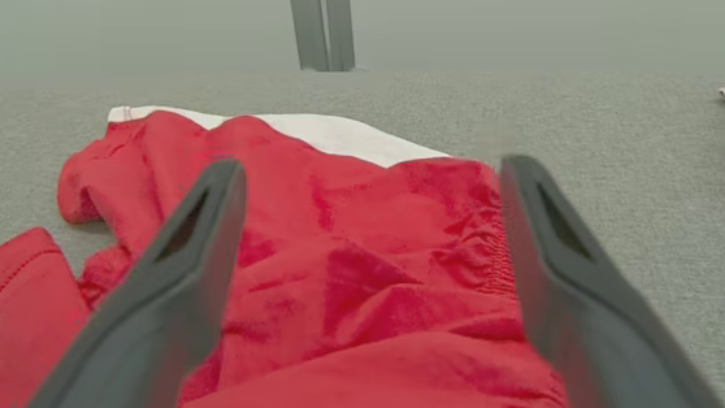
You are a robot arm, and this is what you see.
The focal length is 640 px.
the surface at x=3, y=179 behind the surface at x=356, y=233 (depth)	3.2 in
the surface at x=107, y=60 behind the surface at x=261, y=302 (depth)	25.6 in
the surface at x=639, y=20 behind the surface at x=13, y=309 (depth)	18.5 in
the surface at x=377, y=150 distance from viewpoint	14.5 in
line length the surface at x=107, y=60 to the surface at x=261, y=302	30.1 in
